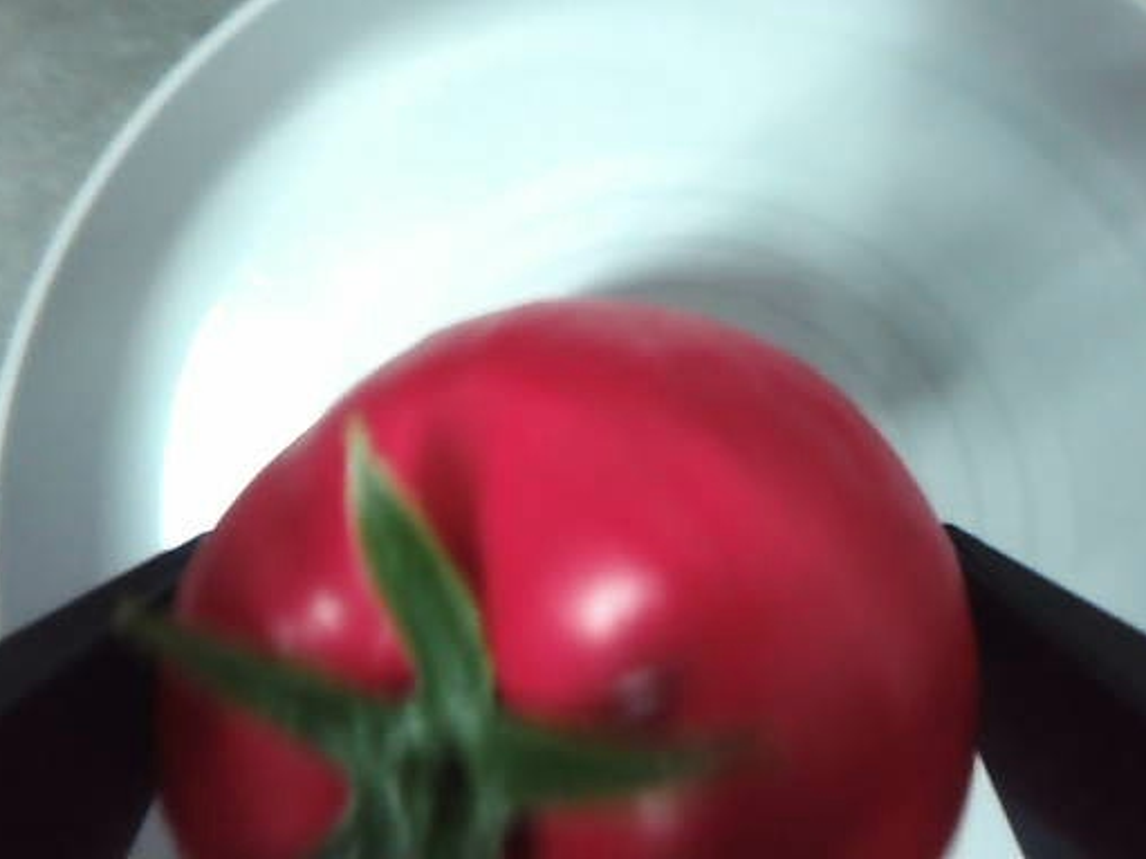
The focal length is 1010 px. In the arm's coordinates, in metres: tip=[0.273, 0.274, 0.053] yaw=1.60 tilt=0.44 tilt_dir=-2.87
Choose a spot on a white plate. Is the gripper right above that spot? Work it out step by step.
White plate: at (815, 102)
Where the gripper would land: (584, 560)
Gap right in the image: about 0.030 m
Gap up in the image: about 0.061 m
Image right, in the arm's axes = (cos(yaw), sin(yaw)) = (cos(1.60), sin(1.60)) = (-0.029, 1.000)
Image up, in the arm's axes = (-sin(yaw), cos(yaw)) = (-1.000, -0.029)
Move = gap right * image right + gap up * image up = 0.030 * (-0.029, 1.000) + 0.061 * (-1.000, -0.029) = (-0.062, 0.028) m
Target = tip + move = (0.273, 0.274) + (-0.062, 0.028) = (0.211, 0.302) m
Distance to move = sqrt((-0.062)^2 + 0.028^2) = 0.068 m
Lined up (within 0.02 m)? 0.068 >= 0.02, so no
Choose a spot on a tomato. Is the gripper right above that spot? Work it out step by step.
Tomato: at (700, 557)
Where the gripper would land: (584, 560)
Gap right in the image: about 0.013 m
Gap up in the image: about 0.011 m
Image right, in the arm's axes = (cos(yaw), sin(yaw)) = (cos(1.60), sin(1.60)) = (-0.029, 1.000)
Image up, in the arm's axes = (-sin(yaw), cos(yaw)) = (-1.000, -0.029)
Move = gap right * image right + gap up * image up = 0.013 * (-0.029, 1.000) + 0.011 * (-1.000, -0.029) = (-0.011, 0.013) m
Target = tip + move = (0.273, 0.274) + (-0.011, 0.013) = (0.262, 0.287) m
Distance to move = sqrt((-0.011)^2 + 0.013^2) = 0.017 m
Lined up (within 0.02 m)? 0.017 < 0.02, so yes
